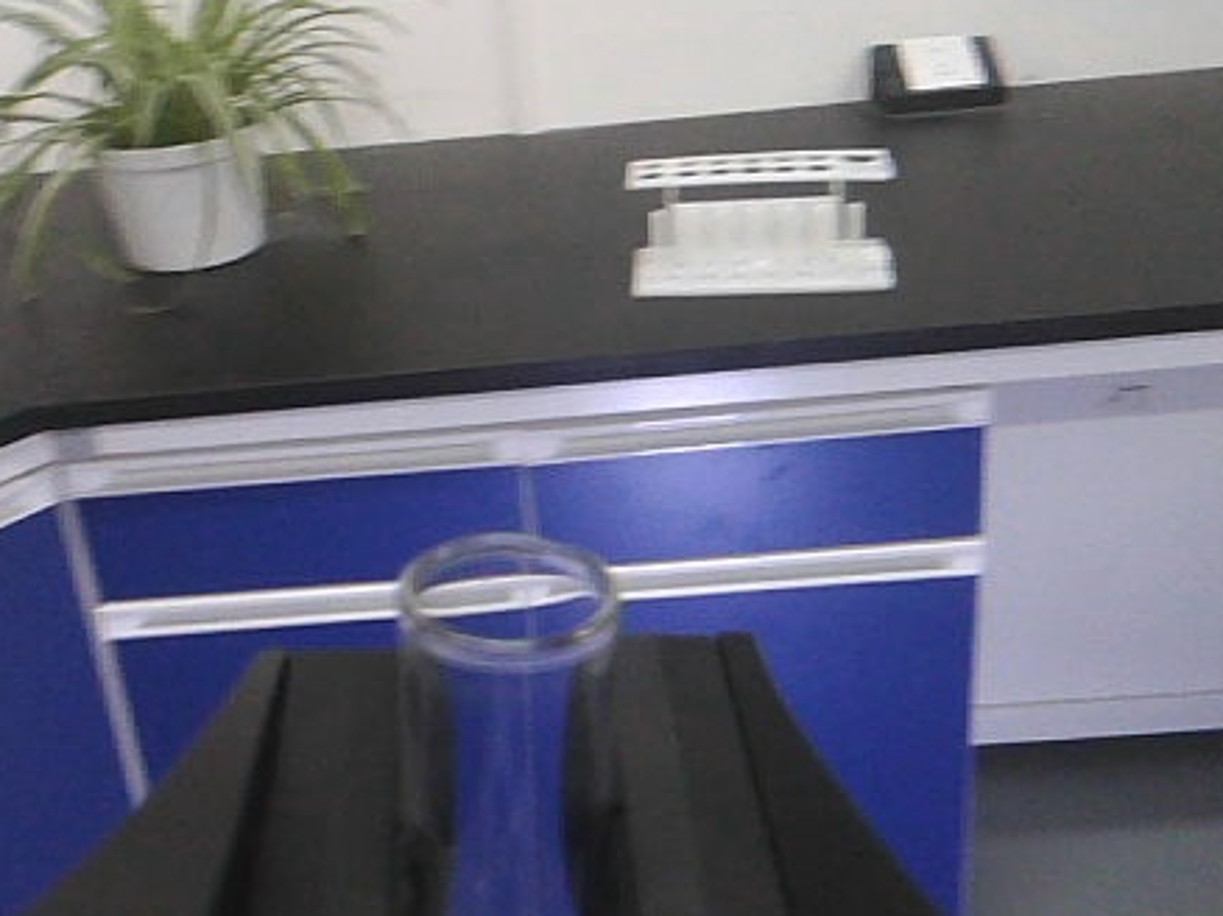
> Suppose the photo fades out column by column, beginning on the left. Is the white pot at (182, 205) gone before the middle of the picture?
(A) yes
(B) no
(A) yes
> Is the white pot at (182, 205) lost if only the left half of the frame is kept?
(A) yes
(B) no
(B) no
